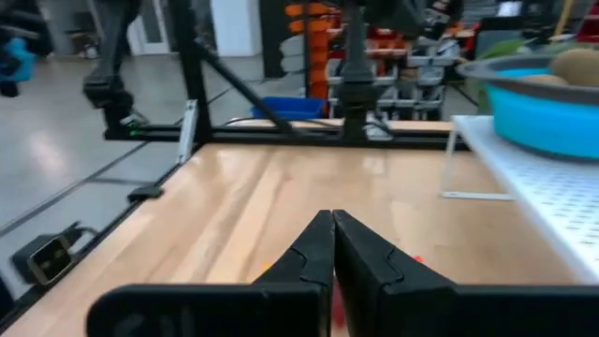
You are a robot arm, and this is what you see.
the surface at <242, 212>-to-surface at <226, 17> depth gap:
4.49 metres
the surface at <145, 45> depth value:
5.45 metres
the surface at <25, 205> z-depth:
2.04 metres
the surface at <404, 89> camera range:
2.22 metres
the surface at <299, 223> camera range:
0.46 metres
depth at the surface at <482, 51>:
2.01 metres
